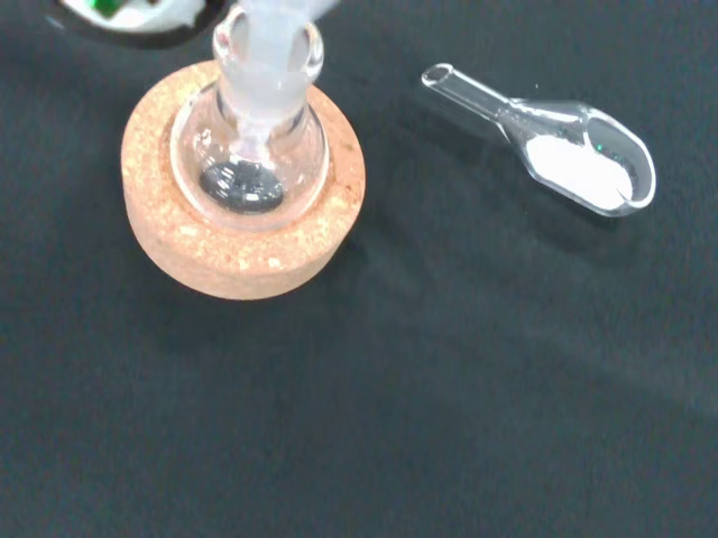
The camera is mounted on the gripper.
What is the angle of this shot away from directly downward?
26°
